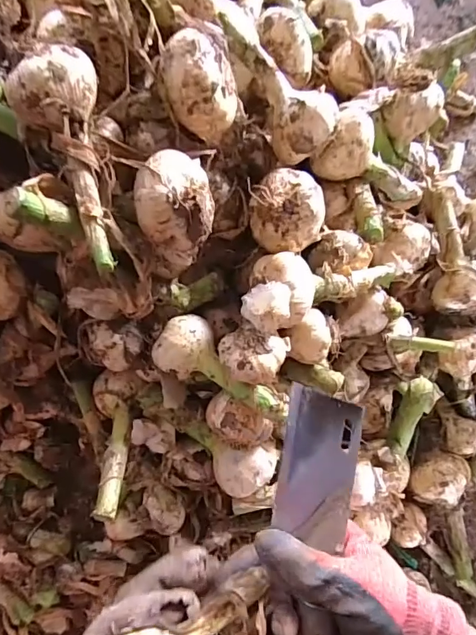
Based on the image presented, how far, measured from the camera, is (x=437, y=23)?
0.595m

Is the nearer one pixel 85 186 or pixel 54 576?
pixel 85 186

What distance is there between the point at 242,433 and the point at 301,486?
7.7 cm

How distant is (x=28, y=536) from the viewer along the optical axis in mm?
417

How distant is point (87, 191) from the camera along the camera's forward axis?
27.4cm

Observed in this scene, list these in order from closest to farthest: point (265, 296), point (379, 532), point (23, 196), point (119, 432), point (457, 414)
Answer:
point (23, 196)
point (265, 296)
point (119, 432)
point (379, 532)
point (457, 414)

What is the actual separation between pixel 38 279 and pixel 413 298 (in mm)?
357

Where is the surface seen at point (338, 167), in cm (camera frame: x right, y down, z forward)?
(8.2, -11.7, 37.8)

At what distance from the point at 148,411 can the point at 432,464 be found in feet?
0.913

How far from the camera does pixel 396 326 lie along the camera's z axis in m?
0.413

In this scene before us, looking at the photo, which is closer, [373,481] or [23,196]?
[23,196]

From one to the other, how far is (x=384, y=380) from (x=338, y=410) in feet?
0.552

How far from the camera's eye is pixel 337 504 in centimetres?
26.1

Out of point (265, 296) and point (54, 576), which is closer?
point (265, 296)

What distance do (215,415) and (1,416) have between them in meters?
0.232

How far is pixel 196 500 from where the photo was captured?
0.395 m

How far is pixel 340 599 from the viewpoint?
0.744 ft

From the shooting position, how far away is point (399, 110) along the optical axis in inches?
15.91

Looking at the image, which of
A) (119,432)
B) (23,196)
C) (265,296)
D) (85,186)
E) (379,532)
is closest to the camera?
(23,196)

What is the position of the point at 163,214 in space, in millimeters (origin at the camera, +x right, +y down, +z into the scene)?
(-44, -59, 277)

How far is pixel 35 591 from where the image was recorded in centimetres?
38.9

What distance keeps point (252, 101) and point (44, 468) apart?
1.306 ft

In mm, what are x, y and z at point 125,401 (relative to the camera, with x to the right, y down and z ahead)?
(-96, 74, 376)
